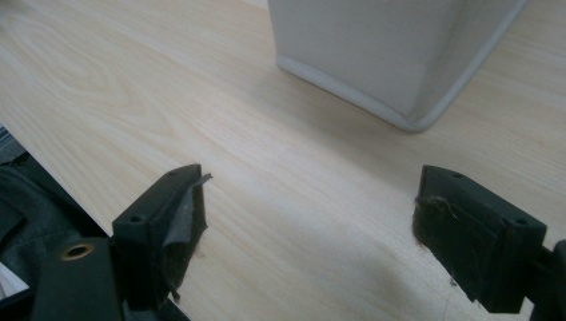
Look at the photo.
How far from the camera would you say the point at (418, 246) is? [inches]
5.1

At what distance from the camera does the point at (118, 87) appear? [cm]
20.9

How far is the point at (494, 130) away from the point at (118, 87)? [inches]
9.5

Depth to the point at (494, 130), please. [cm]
15.2

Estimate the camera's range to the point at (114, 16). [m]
0.256

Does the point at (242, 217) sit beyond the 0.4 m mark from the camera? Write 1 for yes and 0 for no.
0

